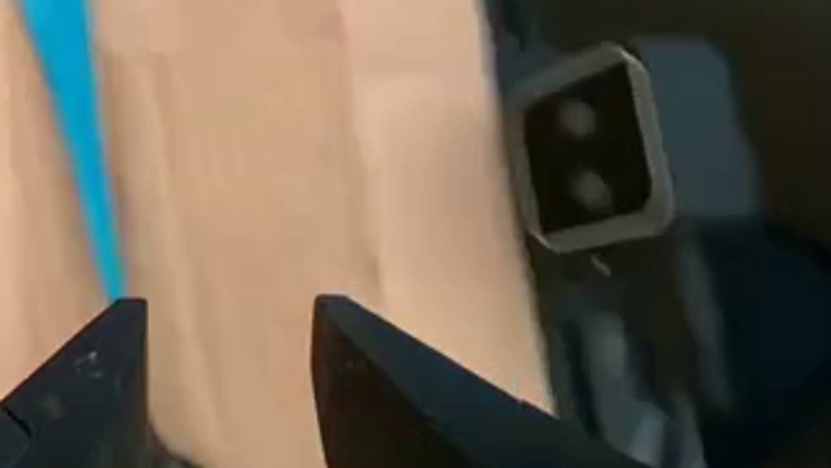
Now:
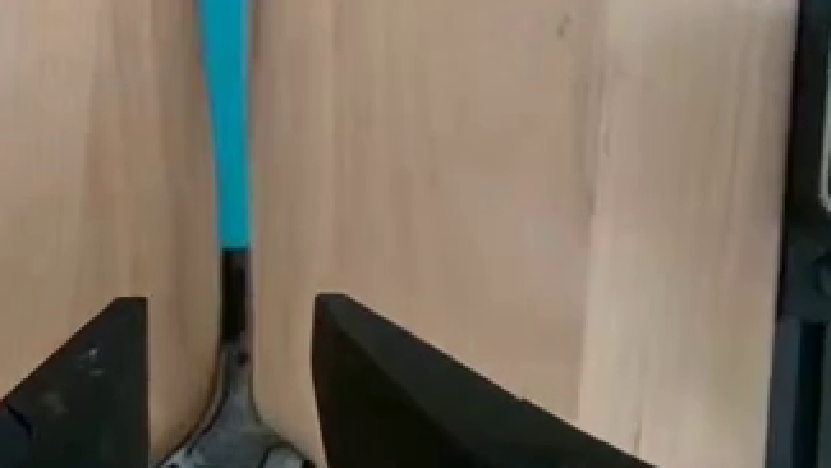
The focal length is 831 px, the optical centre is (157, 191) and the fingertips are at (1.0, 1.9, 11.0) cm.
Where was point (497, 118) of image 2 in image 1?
[296, 224]
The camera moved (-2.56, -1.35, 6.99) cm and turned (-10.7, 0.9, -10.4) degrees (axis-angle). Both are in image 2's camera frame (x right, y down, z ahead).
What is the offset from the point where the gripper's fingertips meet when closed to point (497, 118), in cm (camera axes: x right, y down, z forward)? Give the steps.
Same point in image 1: (296, 224)
Lens distortion: small
Without the rotation = (296, 224) rotated by (10.7, -0.9, 10.4) degrees = (289, 93)
Disparity in x = 289 - 497 = -208 px
Pixels from centre = 289 - 157 = 132 px
Depth = (focal length × move right - pixels from centre × move ahead) / disparity = (831 × (-2.56) - 132 × 6.99) / (-208) = (-2127.36 - 922.68) / (-208) = -3050.04 / (-208) = 14.7 cm
Right of the camera = (x - centre x) × depth / focal length = (497 - 157) × 14.7 / 831 = 6.0 cm
Down from the camera = (y - centre y) × depth / focal length = (118 - 191) × 14.7 / 831 = -1.3 cm
Offset = (right, down, depth) - fingertips = (6.0, -1.3, 14.7) - (1.0, 1.9, 11.0) = (5.0, -3.2, 3.7) cm
Is that point where the fingertips would close? no
